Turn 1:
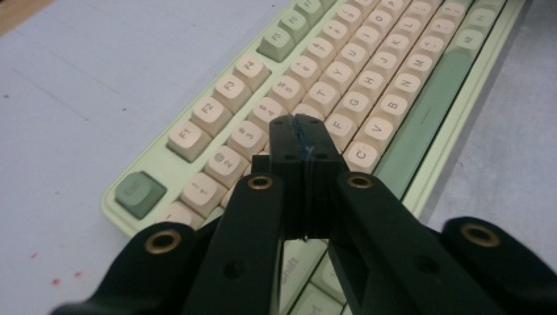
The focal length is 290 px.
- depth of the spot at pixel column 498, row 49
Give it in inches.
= 7.3
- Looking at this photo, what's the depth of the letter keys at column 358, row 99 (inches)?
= 6.4
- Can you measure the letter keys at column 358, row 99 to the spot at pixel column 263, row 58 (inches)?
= 2.7
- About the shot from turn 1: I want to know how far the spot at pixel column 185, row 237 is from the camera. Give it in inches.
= 2.5
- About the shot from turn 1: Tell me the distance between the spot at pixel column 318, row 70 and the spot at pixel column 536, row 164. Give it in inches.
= 5.6
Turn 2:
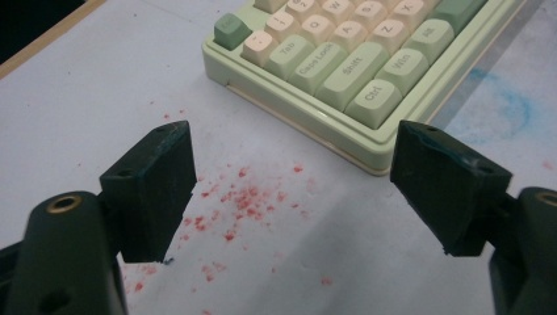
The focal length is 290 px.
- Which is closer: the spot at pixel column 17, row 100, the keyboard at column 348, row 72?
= keyboard at column 348, row 72
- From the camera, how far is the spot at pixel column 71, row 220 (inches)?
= 2.6
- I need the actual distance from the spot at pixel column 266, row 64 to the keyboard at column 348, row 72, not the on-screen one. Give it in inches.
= 1.9
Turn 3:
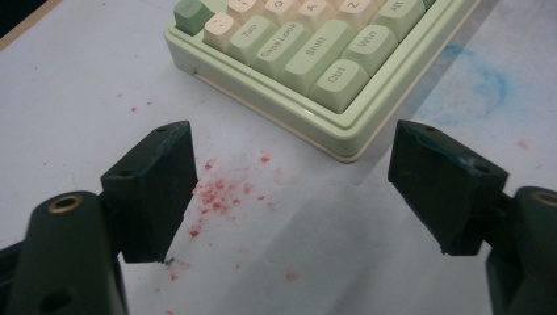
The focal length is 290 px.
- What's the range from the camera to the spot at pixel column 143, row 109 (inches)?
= 7.6
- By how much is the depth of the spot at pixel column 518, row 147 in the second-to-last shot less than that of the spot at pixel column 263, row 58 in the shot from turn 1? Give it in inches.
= 2.1
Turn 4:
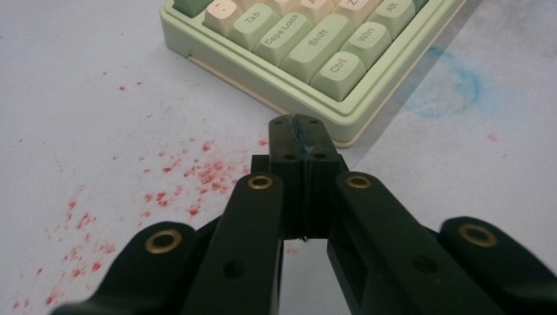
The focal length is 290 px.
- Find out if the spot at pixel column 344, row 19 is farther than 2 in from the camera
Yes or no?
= Yes
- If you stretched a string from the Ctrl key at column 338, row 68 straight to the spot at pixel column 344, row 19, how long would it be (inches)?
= 1.3
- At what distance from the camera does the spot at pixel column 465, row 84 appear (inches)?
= 5.9
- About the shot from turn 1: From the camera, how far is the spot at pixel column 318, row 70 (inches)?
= 6.9
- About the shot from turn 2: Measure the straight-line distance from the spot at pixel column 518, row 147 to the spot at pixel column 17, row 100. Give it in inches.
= 15.5
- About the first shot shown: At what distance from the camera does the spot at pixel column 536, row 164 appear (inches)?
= 6.6
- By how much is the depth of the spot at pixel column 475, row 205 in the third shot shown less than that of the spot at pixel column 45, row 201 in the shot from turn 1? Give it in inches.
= 4.4
